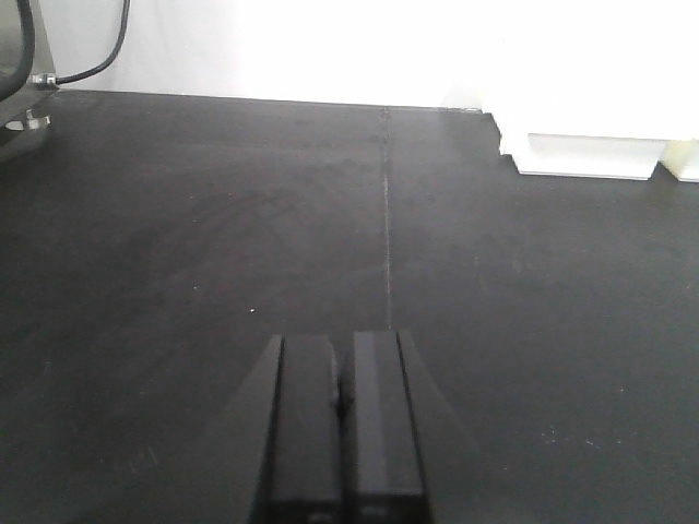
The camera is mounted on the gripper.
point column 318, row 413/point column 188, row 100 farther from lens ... point column 188, row 100
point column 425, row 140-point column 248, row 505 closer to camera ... point column 248, row 505
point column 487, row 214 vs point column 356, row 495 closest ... point column 356, row 495
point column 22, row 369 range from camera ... 31 centimetres
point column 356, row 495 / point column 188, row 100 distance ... 71 centimetres
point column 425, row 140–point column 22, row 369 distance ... 47 centimetres
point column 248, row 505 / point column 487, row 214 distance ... 45 centimetres
